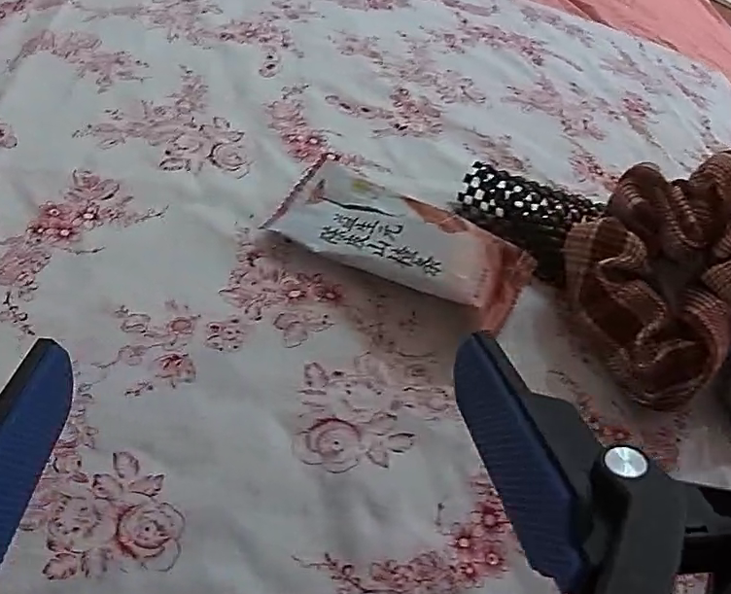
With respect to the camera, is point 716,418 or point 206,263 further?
point 716,418

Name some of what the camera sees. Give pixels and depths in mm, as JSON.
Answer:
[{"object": "checkered roll", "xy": [528, 202], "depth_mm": 239}, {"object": "snack wrapper", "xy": [392, 251], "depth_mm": 200}]

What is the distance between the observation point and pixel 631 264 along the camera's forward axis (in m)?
0.199

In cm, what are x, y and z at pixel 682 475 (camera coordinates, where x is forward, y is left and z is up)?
(19.7, -12.0, -7.1)

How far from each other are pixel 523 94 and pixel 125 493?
294 millimetres

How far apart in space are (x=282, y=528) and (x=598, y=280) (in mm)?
133

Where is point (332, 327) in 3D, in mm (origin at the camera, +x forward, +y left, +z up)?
(196, 10, -10)

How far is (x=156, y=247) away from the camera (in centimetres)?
19.4

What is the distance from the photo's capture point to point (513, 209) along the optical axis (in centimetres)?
23.8

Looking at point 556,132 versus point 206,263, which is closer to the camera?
point 206,263

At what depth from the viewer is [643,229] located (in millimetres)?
205

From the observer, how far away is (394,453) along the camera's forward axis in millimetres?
174

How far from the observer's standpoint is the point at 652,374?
7.66 inches

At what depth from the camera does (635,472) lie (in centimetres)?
7.9

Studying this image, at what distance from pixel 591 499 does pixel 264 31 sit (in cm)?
29.1

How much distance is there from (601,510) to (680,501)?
0.039 ft

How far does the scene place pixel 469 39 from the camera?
359 millimetres

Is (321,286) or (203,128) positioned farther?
(203,128)
